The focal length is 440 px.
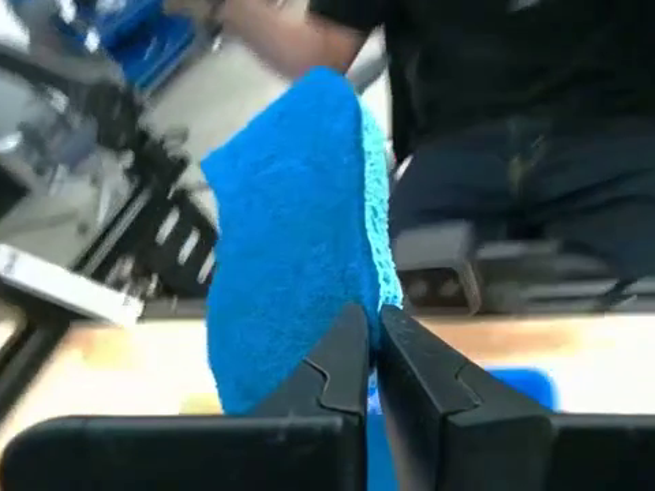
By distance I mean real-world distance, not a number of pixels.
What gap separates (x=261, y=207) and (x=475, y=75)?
0.56 metres

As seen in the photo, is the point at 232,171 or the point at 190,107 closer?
the point at 232,171

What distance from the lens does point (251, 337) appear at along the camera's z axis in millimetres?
133

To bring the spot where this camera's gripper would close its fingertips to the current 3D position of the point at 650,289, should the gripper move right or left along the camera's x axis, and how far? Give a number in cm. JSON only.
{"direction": "right", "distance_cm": 15.1}

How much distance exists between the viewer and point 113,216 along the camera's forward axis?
1.971ft

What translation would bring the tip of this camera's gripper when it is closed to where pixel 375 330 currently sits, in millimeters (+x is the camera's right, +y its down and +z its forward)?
(-2, -2, -17)

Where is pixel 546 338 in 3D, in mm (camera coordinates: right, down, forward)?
(115, 49, 229)

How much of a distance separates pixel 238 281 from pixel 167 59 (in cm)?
508.7

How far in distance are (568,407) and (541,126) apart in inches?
18.50

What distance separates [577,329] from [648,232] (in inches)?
12.04

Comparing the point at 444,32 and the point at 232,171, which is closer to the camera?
the point at 232,171

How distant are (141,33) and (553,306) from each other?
521.2cm

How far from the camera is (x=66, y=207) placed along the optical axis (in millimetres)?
3570

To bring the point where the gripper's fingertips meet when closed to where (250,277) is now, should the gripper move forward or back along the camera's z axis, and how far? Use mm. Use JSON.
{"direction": "forward", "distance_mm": 30}

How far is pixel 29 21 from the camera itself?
3622 mm

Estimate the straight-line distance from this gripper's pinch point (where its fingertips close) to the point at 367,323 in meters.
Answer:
0.02

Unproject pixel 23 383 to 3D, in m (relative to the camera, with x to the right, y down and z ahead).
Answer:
(-0.307, 0.140, 0.446)

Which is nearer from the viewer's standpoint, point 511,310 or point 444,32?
point 511,310

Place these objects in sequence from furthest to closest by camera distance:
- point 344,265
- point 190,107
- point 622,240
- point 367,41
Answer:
point 190,107 > point 367,41 > point 622,240 > point 344,265

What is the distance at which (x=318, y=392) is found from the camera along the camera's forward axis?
0.06m

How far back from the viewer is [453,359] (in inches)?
2.91

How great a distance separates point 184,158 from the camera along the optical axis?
0.64m

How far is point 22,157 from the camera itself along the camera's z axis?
110.00 inches

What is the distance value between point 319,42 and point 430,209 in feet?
1.14

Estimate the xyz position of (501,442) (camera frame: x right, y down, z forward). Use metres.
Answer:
(0.017, 0.019, 0.043)

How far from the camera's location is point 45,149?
9.522ft

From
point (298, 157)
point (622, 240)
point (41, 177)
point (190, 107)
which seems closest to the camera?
point (298, 157)
